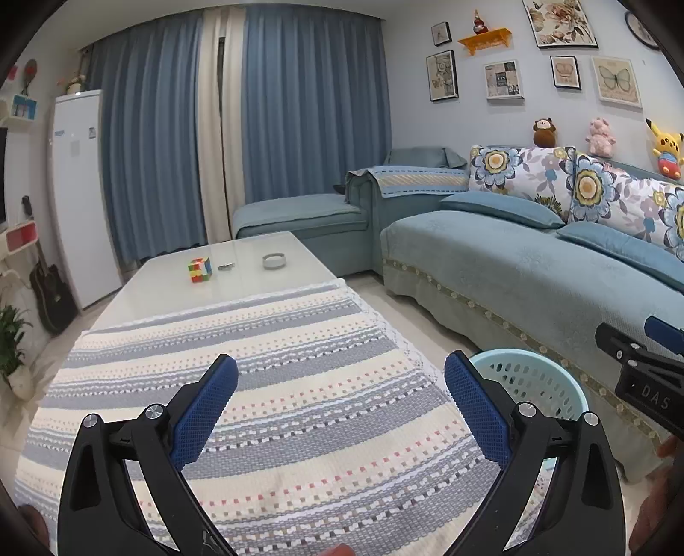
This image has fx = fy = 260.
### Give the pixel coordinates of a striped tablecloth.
(299,385)

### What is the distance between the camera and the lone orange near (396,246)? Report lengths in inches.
can't see any lone orange

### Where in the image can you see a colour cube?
(200,270)

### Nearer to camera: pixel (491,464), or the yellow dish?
yellow dish not visible

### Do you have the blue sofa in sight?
yep

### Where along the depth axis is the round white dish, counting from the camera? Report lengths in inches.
28.3

